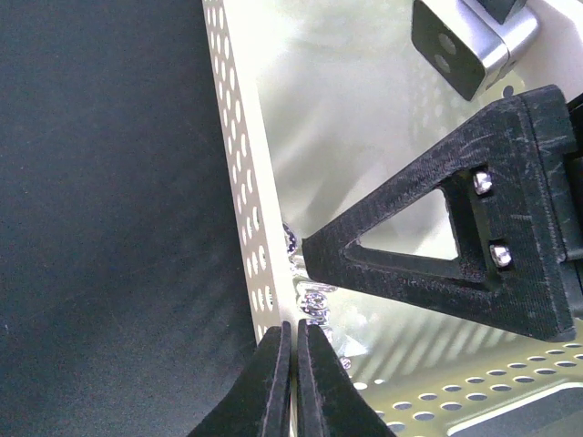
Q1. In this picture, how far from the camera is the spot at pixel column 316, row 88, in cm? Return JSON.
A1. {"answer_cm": 21.3}

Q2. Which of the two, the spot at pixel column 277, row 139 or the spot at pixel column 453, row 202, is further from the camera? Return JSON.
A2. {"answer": "spot at pixel column 277, row 139"}

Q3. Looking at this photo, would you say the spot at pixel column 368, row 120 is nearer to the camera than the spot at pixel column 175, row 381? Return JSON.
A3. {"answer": false}

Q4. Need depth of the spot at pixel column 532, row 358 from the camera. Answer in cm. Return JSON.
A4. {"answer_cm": 20.0}

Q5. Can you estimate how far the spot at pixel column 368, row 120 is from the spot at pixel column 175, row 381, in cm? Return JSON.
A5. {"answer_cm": 17.6}

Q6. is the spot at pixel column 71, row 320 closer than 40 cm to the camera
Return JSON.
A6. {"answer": true}

